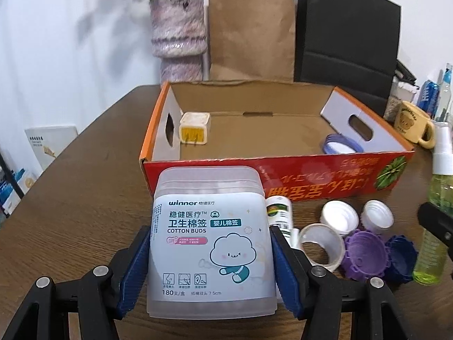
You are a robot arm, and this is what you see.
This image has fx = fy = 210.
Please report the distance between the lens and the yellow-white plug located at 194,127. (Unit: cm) 28.4 cm.
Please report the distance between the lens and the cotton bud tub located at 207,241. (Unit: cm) 9.6 cm.
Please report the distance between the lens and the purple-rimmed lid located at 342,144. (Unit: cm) 30.4 cm.
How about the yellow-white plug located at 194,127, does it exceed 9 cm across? no
